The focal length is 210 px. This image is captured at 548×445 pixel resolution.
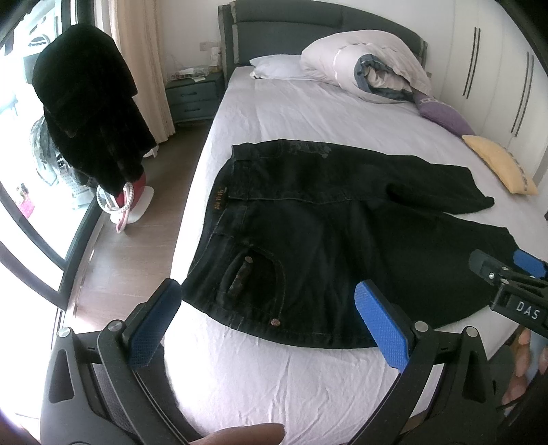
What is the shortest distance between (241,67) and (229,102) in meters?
1.006

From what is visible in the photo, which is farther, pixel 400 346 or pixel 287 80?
pixel 287 80

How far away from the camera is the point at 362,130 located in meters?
0.576

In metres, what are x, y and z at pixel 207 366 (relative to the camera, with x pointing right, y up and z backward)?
(-0.068, -0.160, -0.186)

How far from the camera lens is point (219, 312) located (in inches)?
7.82

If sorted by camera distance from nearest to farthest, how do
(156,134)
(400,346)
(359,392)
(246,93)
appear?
(400,346) → (359,392) → (246,93) → (156,134)

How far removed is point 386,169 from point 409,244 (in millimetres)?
216

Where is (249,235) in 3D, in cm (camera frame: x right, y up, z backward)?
(-2.6, -1.8, -27.5)

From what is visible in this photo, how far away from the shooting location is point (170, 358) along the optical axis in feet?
0.612

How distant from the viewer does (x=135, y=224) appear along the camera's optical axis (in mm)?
1065

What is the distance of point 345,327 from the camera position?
194 millimetres

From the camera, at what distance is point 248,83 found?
0.954 meters

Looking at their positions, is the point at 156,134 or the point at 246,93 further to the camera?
the point at 156,134

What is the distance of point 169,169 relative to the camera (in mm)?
1360

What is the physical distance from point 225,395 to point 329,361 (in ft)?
0.397

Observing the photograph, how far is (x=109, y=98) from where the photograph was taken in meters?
0.585

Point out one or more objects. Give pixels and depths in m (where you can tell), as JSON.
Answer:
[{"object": "nightstand", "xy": [195, 96], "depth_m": 1.401}, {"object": "black coat", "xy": [89, 120]}]

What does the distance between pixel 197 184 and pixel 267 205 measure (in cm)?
15.9
